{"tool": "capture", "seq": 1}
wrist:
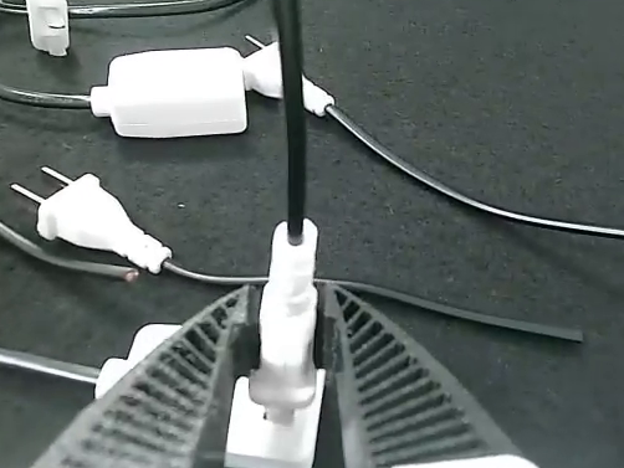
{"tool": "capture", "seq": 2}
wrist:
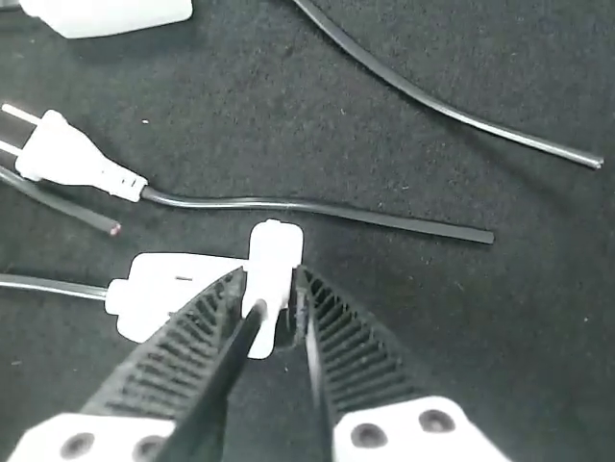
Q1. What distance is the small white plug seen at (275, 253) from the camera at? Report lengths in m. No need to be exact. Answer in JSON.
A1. {"result_m": 0.13}

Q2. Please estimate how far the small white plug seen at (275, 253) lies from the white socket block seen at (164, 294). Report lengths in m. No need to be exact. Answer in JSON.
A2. {"result_m": 0.04}

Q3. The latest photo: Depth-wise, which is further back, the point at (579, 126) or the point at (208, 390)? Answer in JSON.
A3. {"result": "point at (579, 126)"}

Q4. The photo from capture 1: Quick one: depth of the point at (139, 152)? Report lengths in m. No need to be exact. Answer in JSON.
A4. {"result_m": 0.20}

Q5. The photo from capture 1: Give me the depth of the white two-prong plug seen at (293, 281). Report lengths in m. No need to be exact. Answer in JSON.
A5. {"result_m": 0.12}

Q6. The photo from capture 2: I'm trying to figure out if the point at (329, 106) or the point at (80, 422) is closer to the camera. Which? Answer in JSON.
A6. {"result": "point at (80, 422)"}

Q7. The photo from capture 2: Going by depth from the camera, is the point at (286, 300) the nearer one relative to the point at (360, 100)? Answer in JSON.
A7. {"result": true}

